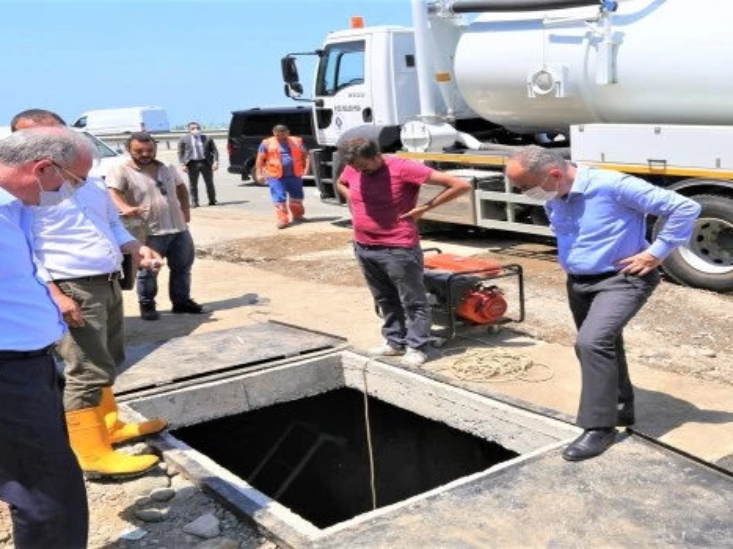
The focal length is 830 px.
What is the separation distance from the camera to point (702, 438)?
4063mm

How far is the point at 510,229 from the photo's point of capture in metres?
9.07

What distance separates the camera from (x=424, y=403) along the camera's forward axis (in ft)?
16.4

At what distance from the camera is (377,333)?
6.39 metres

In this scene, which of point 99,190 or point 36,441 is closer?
point 36,441

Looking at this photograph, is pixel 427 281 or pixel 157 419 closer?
pixel 157 419

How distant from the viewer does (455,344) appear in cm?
598

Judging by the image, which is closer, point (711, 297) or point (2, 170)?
point (2, 170)

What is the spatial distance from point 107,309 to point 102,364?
28 centimetres

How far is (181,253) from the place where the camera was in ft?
23.5

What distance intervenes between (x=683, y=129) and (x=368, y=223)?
11.1ft

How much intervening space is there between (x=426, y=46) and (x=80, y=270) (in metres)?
6.62

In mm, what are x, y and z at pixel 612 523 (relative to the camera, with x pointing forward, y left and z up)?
(3082, -926, -935)

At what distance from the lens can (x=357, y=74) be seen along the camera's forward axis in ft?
36.6

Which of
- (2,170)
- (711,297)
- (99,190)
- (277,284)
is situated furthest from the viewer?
(277,284)

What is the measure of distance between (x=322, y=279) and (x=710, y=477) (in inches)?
223

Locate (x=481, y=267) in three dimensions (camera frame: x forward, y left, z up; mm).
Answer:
(6091, -848, 52)

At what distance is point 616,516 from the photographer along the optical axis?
3123 mm

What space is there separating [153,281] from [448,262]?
267 centimetres

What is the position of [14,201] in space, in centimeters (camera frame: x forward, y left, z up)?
(245, 103, 21)

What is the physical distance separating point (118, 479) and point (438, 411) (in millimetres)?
1894

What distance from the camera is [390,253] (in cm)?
526

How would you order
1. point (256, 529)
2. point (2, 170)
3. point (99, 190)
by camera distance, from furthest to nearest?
1. point (99, 190)
2. point (256, 529)
3. point (2, 170)
